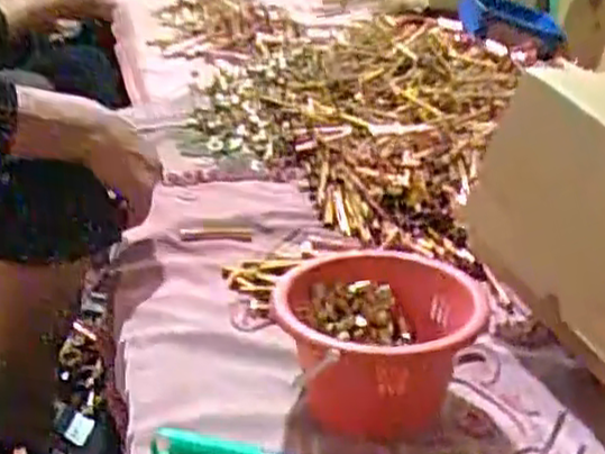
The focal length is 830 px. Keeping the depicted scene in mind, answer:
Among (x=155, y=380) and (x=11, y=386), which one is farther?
(x=11, y=386)

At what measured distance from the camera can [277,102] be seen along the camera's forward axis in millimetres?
1223

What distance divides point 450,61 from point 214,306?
74.6 centimetres

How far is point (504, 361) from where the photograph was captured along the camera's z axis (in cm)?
79.2

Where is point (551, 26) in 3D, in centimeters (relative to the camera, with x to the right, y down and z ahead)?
(50.7, -40.8, 167.7)

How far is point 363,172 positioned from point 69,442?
20.02 inches

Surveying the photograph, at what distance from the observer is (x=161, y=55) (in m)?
1.501

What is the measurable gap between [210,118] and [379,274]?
1.733 feet

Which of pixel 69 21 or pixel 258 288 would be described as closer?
pixel 258 288

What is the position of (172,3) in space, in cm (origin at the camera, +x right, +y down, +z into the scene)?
(-28.8, -49.4, 185.8)

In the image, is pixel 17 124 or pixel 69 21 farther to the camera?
pixel 69 21

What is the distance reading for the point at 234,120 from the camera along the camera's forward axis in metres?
1.251

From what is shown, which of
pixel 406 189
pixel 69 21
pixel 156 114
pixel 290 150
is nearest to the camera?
pixel 406 189

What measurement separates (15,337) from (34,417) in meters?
0.117

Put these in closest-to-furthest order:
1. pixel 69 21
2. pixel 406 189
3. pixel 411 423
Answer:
pixel 411 423, pixel 406 189, pixel 69 21

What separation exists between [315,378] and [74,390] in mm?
564

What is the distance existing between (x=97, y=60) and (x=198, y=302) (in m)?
1.012

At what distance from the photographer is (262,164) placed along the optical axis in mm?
1156

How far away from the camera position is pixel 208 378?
781 millimetres

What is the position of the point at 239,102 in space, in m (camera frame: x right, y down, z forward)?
(-0.095, -0.188, 1.267)

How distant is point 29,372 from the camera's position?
103.5 cm

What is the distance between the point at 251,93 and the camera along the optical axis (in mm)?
1253

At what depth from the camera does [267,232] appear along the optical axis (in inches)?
39.73
